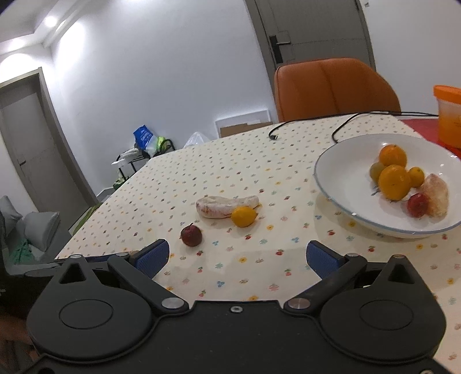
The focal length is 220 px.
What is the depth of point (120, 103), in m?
1.813
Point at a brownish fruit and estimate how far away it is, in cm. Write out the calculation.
Pixel: (191, 234)
Edge pixels: (186, 227), (197, 245)
Size in the image = √((197 − 186)² + (245 − 227)²) = 21 px
Actual size ≈ 2.5 cm
Depth = focal length × actual size / size in the image = 220 × 2.5 / 21 = 26.2 cm
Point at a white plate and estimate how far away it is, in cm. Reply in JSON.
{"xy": [341, 175], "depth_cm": 25.2}
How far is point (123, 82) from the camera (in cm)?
168.6
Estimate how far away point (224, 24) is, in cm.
130.8
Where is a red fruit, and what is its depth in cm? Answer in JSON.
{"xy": [418, 203], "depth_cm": 15.9}
